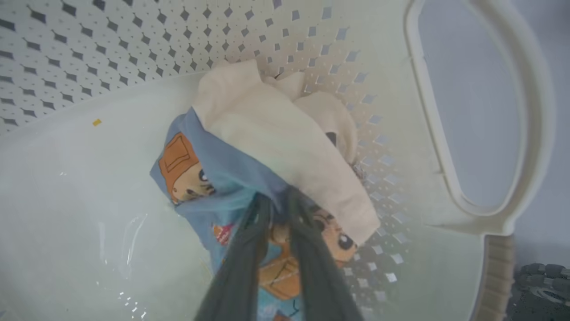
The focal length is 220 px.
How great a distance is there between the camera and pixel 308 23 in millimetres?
111

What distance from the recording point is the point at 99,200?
0.534 feet

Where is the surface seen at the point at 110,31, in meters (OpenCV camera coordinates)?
(-0.086, -0.061, 0.105)

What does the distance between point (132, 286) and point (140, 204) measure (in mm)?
66

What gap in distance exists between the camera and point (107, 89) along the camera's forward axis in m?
0.146

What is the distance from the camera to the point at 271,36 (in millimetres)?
126

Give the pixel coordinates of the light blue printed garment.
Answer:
(218,165)

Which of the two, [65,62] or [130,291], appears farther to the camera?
[130,291]

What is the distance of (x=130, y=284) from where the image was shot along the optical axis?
169 mm

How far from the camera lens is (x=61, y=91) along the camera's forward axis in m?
0.127

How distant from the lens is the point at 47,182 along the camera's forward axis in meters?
0.150

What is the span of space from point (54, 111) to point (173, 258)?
0.136 metres

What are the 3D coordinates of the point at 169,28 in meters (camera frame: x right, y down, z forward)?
(-0.062, -0.069, 0.117)

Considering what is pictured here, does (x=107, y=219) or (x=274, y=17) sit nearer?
(x=274, y=17)

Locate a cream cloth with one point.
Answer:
(276, 129)

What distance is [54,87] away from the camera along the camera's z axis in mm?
121

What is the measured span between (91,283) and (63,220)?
0.052 metres

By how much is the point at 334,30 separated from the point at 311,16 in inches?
0.53
